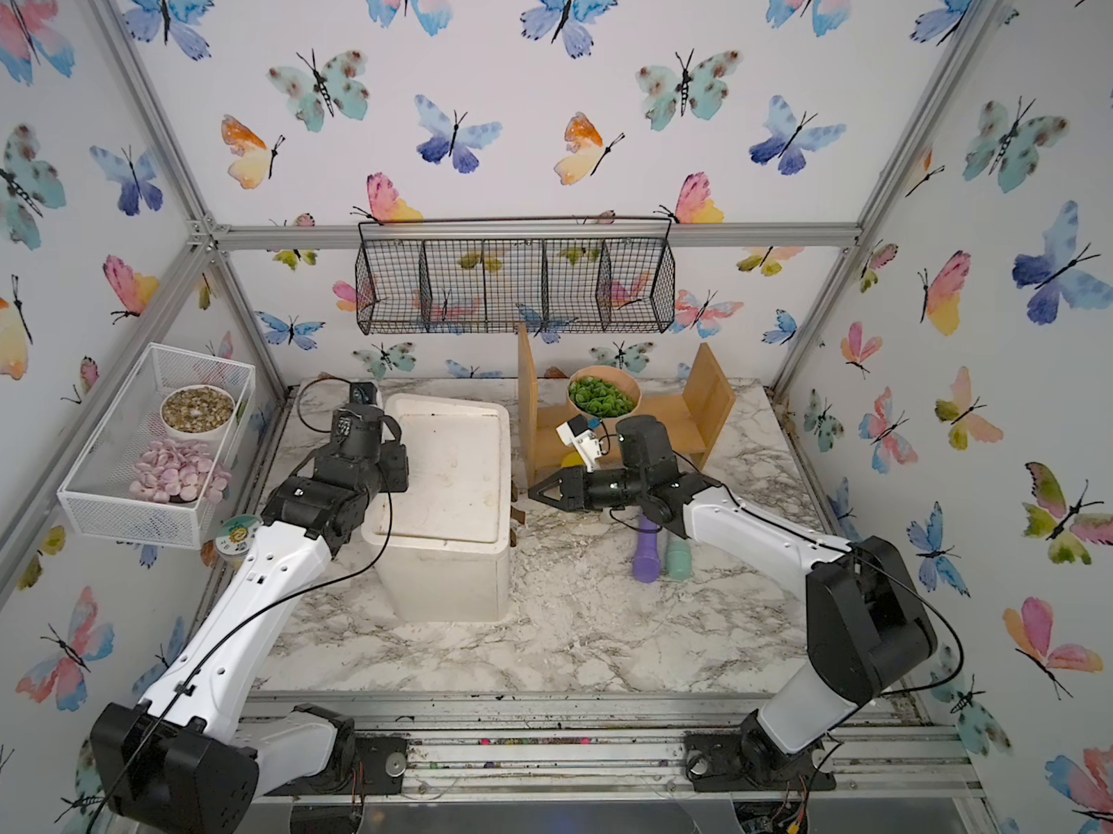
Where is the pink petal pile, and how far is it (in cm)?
(167, 469), 63.6 cm
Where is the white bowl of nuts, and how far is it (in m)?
(193, 411), 0.736 m
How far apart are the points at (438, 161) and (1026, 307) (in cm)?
85.9
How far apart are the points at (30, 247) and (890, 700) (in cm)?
136.5
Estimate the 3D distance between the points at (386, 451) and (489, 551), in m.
0.190
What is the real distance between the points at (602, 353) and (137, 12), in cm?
97.3
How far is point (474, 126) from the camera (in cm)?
84.3
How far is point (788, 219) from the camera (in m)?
0.967
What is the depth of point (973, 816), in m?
0.716
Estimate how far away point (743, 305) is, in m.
1.103
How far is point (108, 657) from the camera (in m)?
0.743
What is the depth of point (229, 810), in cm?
42.0
